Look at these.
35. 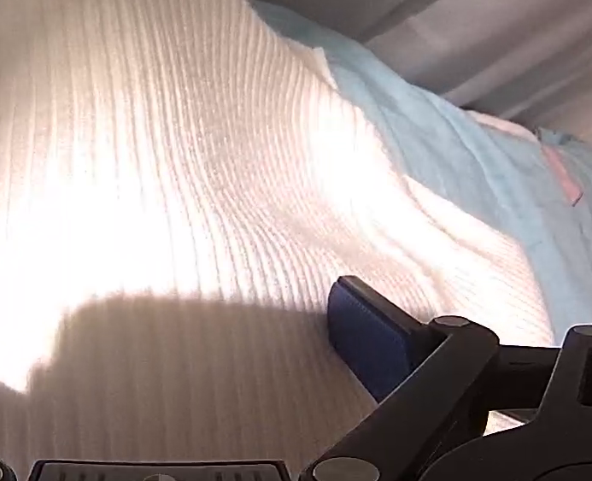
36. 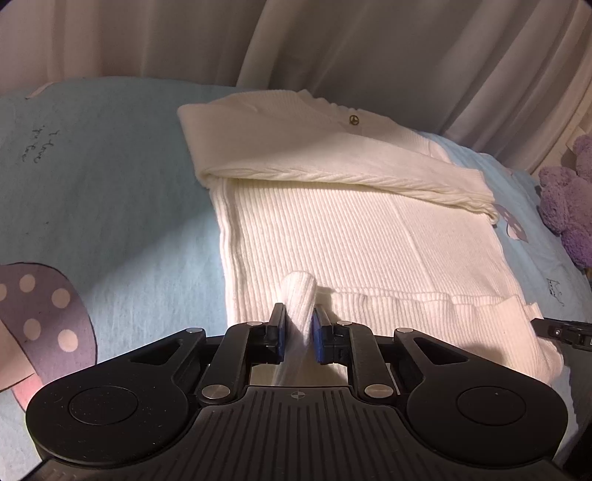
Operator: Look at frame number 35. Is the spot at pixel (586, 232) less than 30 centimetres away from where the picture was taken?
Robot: no
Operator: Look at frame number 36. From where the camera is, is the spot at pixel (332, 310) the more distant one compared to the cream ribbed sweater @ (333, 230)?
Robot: no
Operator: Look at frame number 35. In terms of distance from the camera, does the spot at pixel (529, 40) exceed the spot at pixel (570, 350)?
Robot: yes
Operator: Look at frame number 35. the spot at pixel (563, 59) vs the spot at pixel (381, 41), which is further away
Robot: Farther: the spot at pixel (563, 59)
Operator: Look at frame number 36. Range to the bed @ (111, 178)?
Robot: About 20.2 centimetres from the camera.
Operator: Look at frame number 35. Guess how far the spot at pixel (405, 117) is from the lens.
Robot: That's 32.1 centimetres.
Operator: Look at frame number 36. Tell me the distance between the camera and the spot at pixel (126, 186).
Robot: 20.1 centimetres or so.
